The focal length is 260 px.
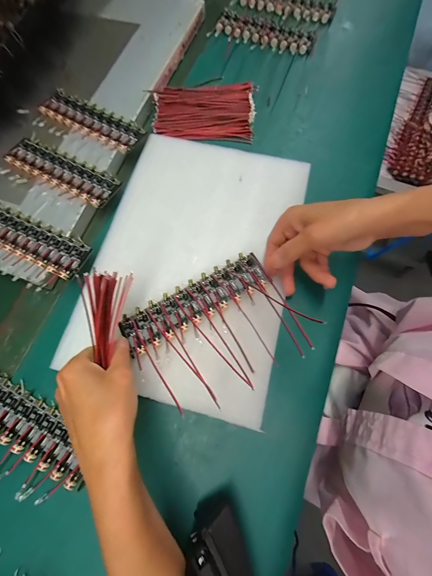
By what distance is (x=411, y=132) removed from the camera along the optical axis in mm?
638

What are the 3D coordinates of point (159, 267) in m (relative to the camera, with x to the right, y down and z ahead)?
(-0.064, -0.023, 0.297)

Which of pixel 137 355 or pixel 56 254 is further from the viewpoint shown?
pixel 56 254

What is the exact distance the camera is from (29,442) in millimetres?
249

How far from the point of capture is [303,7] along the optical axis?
438 millimetres

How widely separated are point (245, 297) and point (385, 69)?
1.459 feet

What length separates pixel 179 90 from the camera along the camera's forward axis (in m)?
0.380

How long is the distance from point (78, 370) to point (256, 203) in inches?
9.98

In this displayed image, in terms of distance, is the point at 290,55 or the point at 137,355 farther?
the point at 290,55

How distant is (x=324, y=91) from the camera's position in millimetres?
393

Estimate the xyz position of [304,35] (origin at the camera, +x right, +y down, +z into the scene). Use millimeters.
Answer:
(142, -404, 416)

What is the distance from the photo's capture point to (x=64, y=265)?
0.925 feet

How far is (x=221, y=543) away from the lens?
0.193m

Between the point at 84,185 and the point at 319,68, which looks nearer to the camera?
the point at 84,185

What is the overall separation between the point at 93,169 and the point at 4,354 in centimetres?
23.8

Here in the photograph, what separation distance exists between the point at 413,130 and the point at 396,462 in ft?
2.537

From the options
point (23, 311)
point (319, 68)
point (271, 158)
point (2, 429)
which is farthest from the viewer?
point (319, 68)

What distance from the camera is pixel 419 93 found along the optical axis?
68.3 cm

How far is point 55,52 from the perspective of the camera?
43.6 cm

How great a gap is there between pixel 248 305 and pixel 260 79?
0.352 meters

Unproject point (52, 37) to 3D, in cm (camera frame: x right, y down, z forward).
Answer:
(-26.9, -41.2, 42.8)

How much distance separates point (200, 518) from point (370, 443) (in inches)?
6.01

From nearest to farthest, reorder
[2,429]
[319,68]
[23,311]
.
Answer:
1. [2,429]
2. [23,311]
3. [319,68]
